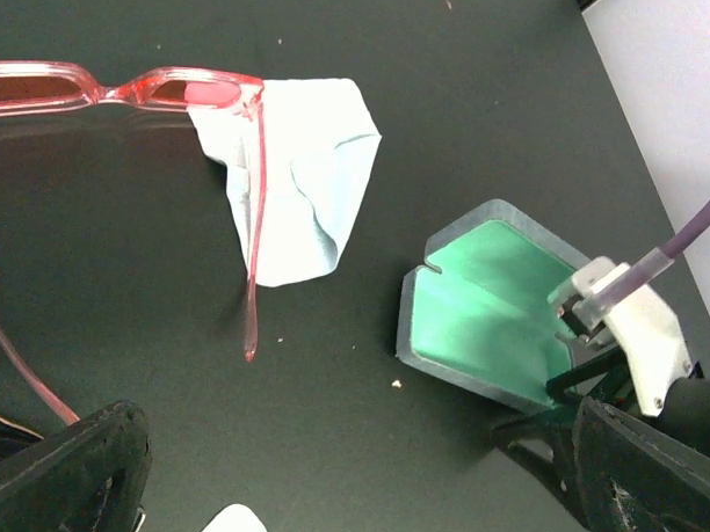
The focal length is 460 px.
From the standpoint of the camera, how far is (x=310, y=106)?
31.2 centimetres

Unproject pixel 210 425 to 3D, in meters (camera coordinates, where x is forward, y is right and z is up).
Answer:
(0.217, -0.069, -0.076)

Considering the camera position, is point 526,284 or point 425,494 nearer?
point 425,494

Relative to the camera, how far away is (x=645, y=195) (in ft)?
1.854

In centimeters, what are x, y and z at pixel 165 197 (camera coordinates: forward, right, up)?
(24.0, -10.0, 3.6)

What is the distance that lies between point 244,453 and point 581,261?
228 mm

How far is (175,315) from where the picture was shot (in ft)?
0.736

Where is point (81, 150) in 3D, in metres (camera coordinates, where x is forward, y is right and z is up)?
(0.226, -0.135, 0.057)

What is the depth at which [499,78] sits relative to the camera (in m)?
0.462

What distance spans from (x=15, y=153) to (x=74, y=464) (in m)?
0.196

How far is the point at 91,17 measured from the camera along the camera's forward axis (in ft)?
0.820

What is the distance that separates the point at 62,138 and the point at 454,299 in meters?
0.246

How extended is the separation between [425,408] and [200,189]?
0.615 feet

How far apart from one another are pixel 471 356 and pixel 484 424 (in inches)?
1.87

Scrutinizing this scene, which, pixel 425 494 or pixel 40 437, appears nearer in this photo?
pixel 40 437

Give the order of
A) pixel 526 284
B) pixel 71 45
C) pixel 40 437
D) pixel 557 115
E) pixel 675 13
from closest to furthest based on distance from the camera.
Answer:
1. pixel 40 437
2. pixel 71 45
3. pixel 526 284
4. pixel 557 115
5. pixel 675 13

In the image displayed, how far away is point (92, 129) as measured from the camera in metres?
0.232

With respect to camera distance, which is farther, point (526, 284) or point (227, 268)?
point (526, 284)

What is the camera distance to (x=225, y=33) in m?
0.296

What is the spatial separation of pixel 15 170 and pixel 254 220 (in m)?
0.112

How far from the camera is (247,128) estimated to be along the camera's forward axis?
273 millimetres

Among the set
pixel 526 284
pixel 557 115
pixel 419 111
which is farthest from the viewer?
pixel 557 115

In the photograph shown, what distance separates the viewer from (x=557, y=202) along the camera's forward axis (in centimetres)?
44.6
